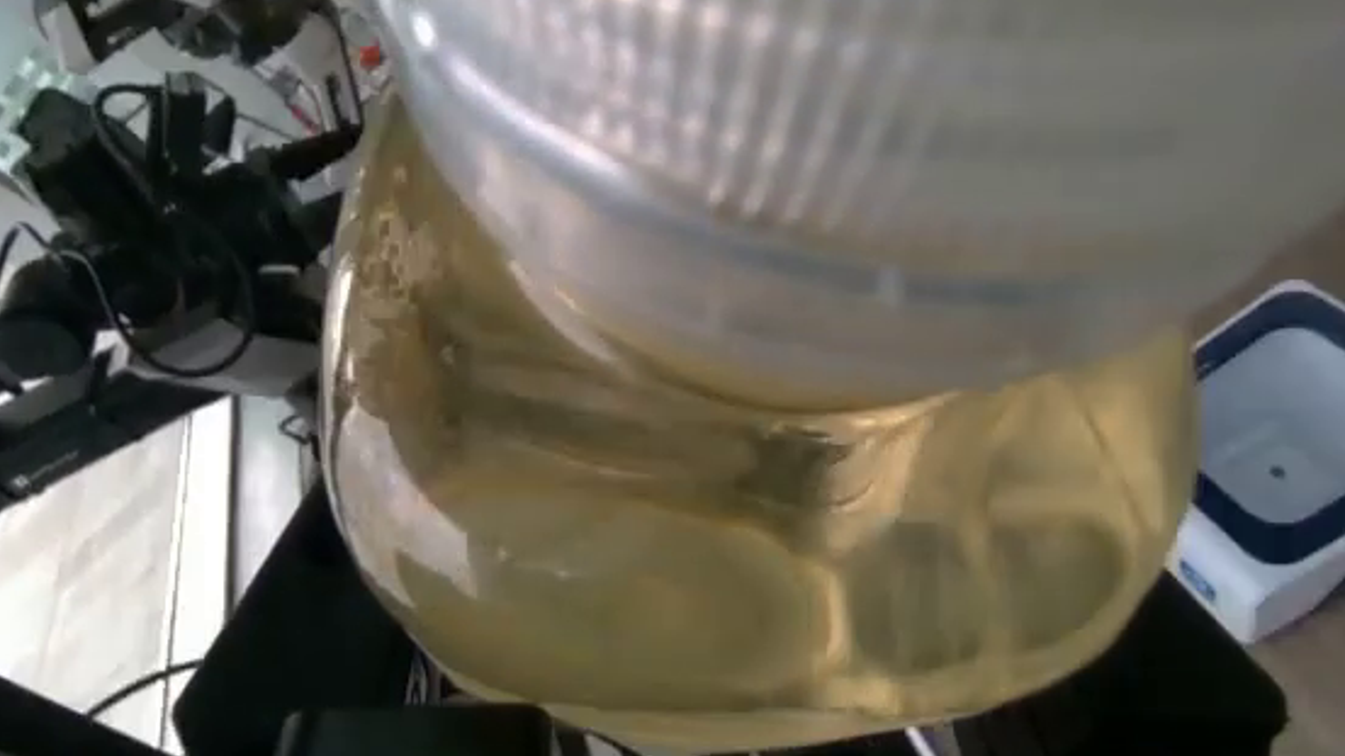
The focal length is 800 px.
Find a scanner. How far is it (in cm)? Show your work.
Pixel: (1275, 450)
Endpoints: (1270, 288), (1270, 633)
Apparent span = 633 - 288 = 345 px
True span ≈ 14.0 cm
Depth = focal length × true span / apparent span = 800 × 14.0 / 345 = 32.5 cm
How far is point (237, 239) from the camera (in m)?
0.548
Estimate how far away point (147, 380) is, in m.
0.572
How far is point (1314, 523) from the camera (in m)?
0.288
